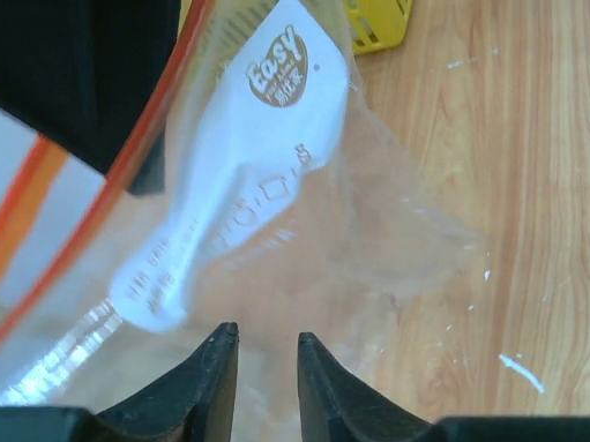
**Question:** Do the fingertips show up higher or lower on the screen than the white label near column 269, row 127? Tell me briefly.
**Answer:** In the image, the fingertips appear lower than the white label near column 269, row 127.

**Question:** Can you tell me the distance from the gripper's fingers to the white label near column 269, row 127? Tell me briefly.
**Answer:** Close to 3.0 in.

